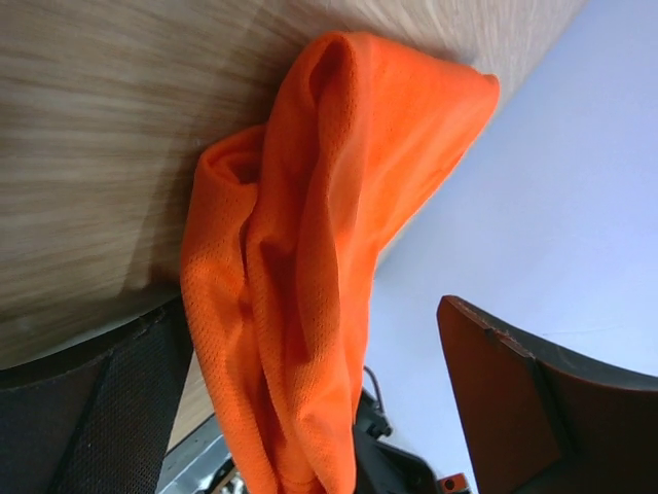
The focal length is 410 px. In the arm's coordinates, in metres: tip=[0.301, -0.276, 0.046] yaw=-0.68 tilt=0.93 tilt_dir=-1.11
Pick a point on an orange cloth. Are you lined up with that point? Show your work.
Orange cloth: at (300, 198)
Going straight down, the gripper lands at: (249, 240)
Offset right in the picture ≈ 0.006 m
Offset up in the picture ≈ 0.056 m
Picture right, in the arm's axes = (cos(yaw), sin(yaw)) = (cos(-0.68), sin(-0.68)) = (0.778, -0.629)
Picture up, in the arm's axes = (-sin(yaw), cos(yaw)) = (0.629, 0.778)
Move = offset right · picture right + offset up · picture up = 0.006 · (0.778, -0.629) + 0.056 · (0.629, 0.778) = (0.040, 0.040) m
Goal = tip + move = (0.301, -0.276) + (0.040, 0.040) = (0.341, -0.236) m
Distance to move = √(0.040² + 0.040²) = 0.057 m
Lined up (within 0.02 m)? 0.057 ≥ 0.02, so no
